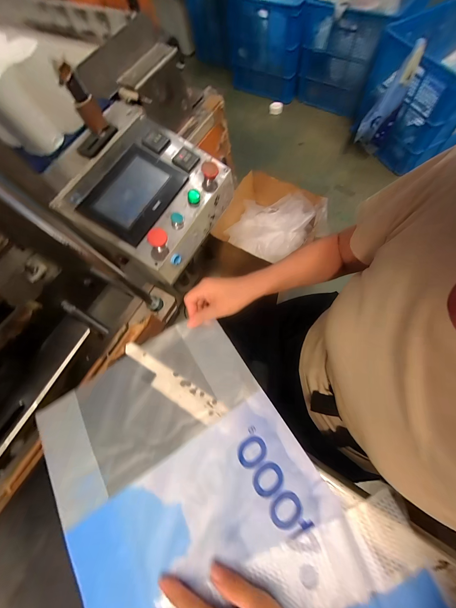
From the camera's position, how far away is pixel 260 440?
304 mm

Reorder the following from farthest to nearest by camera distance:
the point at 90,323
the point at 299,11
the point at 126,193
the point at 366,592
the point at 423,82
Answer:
the point at 299,11 → the point at 423,82 → the point at 90,323 → the point at 126,193 → the point at 366,592

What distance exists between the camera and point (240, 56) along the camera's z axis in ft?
5.800

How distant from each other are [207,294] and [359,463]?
0.387 m

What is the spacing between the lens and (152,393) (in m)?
0.344

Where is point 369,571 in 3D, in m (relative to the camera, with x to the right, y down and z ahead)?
(0.158, 0.296, 0.242)

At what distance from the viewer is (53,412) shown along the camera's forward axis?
353mm

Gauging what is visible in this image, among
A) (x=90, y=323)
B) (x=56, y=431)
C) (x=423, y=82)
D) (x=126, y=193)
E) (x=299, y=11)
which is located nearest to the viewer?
(x=56, y=431)

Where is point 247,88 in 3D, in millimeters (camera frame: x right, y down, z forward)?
(182, -1879, 1939)

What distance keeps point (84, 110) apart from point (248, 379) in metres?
0.644

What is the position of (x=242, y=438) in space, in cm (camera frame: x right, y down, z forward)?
(2.2, 18.3, 30.4)

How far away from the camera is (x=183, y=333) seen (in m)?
0.371

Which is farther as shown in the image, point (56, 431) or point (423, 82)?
point (423, 82)

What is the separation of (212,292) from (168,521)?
0.986 ft

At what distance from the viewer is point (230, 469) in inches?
11.50

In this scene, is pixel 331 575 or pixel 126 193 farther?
pixel 126 193

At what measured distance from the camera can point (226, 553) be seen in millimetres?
265

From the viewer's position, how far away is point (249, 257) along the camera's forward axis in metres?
0.813

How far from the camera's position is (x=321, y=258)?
15.01 inches

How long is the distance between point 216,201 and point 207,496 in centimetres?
56.8

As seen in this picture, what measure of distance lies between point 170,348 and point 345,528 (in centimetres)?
31.7

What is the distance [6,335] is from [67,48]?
0.875 m

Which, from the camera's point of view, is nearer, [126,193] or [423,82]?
[126,193]
